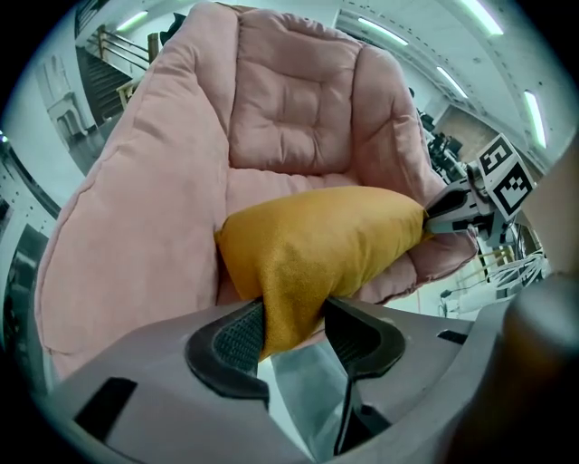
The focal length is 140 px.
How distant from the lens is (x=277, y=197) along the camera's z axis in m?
0.29

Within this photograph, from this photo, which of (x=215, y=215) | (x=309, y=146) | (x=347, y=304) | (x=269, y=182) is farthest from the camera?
(x=309, y=146)

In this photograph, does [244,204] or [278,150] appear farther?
[278,150]

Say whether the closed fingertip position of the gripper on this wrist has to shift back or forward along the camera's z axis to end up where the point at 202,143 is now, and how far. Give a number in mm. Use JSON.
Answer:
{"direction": "forward", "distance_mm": 44}

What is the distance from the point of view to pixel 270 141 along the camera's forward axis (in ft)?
1.01

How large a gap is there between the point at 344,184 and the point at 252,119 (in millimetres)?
293

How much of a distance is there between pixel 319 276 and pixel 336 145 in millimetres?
401

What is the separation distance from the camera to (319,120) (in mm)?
325

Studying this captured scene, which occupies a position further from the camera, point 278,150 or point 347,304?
point 278,150

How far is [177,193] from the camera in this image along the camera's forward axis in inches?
4.07

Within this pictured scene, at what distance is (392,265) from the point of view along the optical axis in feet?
0.79

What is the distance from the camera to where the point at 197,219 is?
126 millimetres

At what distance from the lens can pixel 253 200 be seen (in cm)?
25.4

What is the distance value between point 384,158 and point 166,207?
430 mm

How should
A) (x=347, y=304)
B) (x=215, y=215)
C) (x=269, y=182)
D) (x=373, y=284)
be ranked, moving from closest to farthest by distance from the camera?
1. (x=347, y=304)
2. (x=215, y=215)
3. (x=373, y=284)
4. (x=269, y=182)

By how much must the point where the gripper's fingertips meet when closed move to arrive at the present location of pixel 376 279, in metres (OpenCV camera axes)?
(0.151, 0.040, 0.119)

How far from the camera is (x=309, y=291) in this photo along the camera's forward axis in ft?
0.28

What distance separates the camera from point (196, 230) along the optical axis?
12.1 cm

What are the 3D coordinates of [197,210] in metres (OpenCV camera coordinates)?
(-0.102, -0.021, 0.129)

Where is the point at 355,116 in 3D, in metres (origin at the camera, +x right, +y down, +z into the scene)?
(0.187, -0.346, 0.322)

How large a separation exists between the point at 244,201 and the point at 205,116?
6.57 inches

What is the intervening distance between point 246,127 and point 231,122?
0.04 m

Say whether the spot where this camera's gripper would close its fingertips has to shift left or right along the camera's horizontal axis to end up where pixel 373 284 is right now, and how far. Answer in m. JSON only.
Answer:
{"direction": "right", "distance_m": 0.143}

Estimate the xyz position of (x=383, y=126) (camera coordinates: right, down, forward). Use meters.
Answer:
(0.256, -0.298, 0.292)

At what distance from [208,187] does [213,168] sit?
0.146 ft

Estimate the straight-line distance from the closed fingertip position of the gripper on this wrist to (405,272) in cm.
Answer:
26.5

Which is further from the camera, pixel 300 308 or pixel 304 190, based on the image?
pixel 304 190
